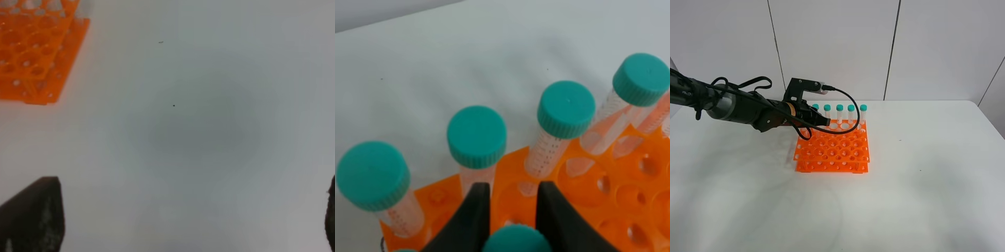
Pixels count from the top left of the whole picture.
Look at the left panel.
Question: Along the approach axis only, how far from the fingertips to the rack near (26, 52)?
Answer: It's 12.9in.

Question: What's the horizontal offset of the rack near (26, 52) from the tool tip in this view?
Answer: 6.9in left, approximately.

